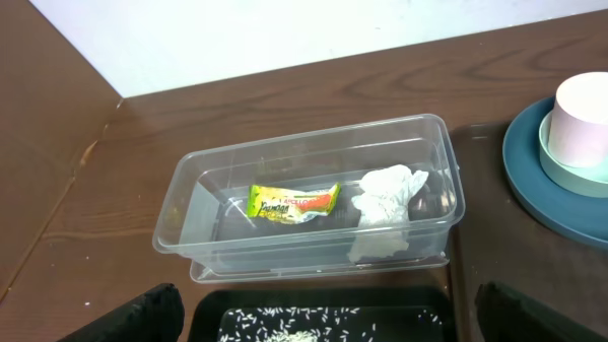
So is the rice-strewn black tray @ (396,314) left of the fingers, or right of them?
right
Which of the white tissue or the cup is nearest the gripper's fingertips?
the white tissue
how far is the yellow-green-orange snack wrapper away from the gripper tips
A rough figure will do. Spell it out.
three hundred thirty-four millimetres
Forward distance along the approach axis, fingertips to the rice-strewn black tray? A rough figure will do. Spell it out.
one hundred seventy-eight millimetres
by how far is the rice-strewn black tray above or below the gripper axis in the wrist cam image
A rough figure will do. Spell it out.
down by two hundred one millimetres
